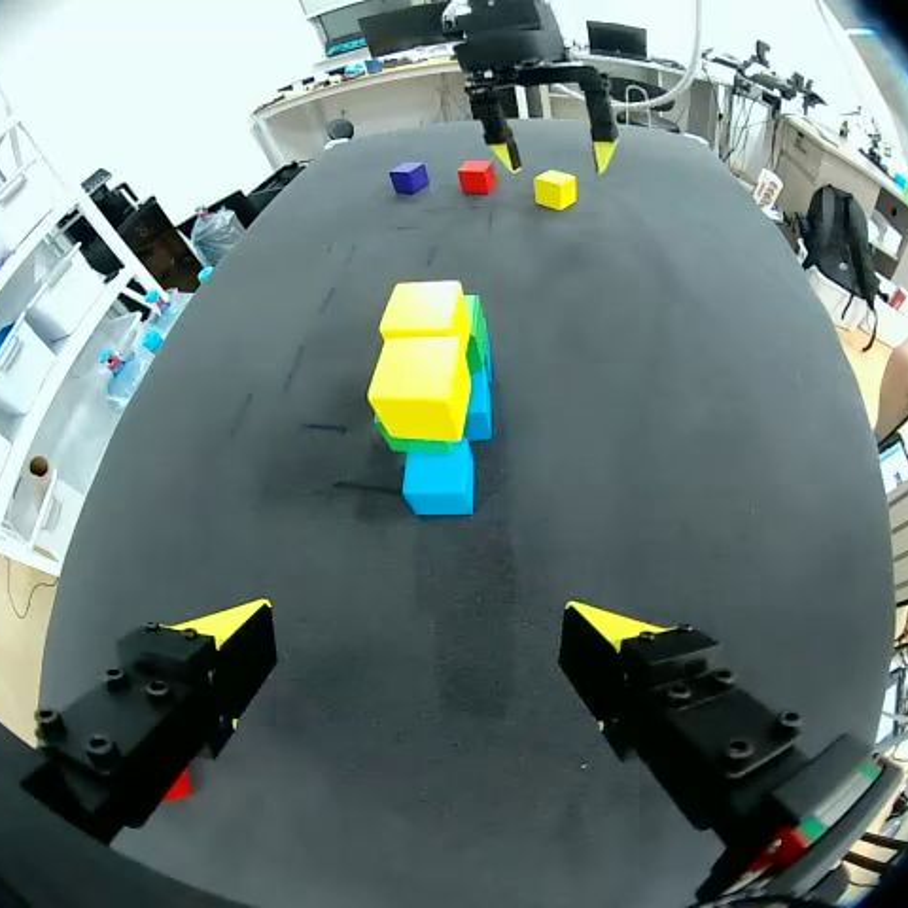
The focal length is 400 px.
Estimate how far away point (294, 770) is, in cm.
16.0
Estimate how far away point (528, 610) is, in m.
0.18
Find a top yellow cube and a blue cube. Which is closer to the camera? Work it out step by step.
Top yellow cube: at (424, 307), depth ≈ 15.6 cm
Blue cube: at (437, 487), depth ≈ 18.4 cm
Compare the depths: 15.6 < 18.4
Closer: top yellow cube
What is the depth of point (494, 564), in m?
0.19
